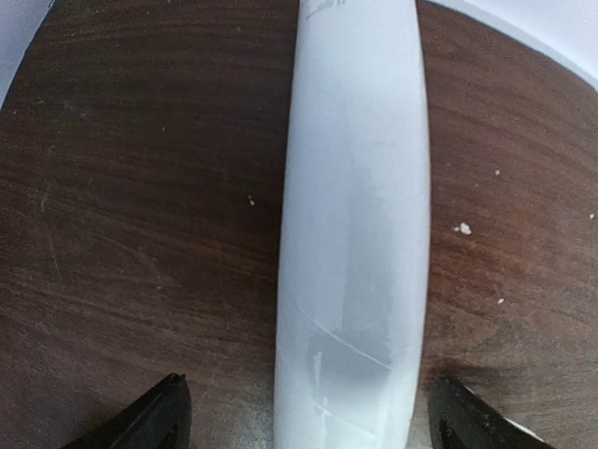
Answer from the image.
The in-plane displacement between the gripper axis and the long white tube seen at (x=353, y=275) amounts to 1.5 cm to the right and 2.7 cm up.
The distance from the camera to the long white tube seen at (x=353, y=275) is 11.1 cm.
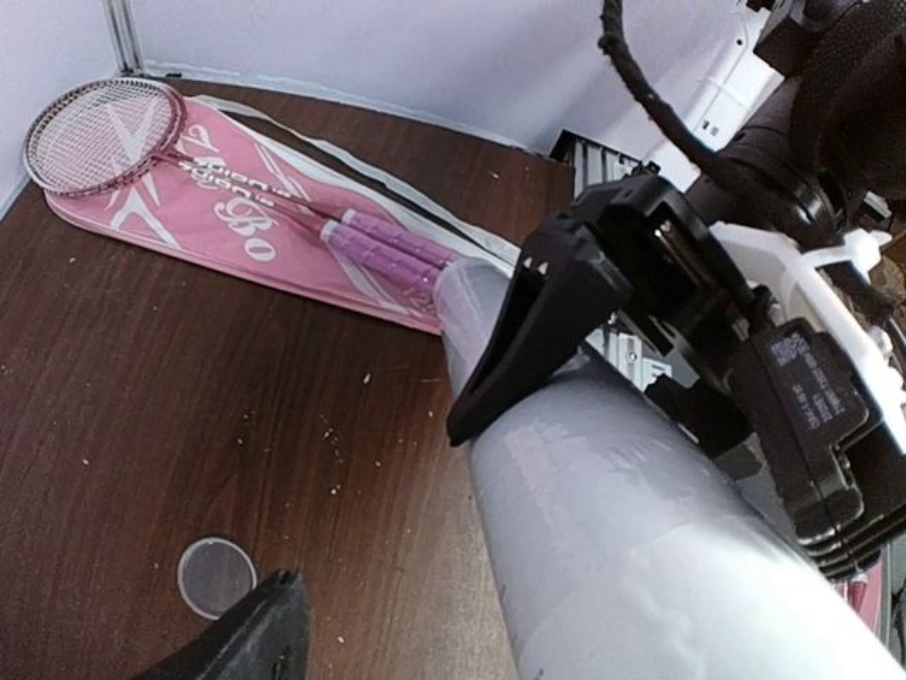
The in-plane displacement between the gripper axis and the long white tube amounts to 2.7 cm to the right and 2.6 cm up.
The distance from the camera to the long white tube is 6.9 cm.
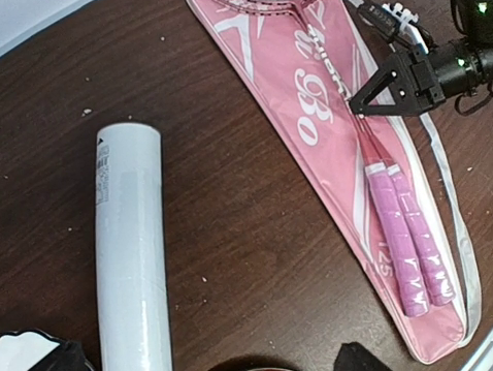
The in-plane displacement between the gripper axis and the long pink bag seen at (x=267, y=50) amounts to 7.4 cm to the right and 7.1 cm up.
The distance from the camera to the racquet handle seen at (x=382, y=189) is 35.7 cm.
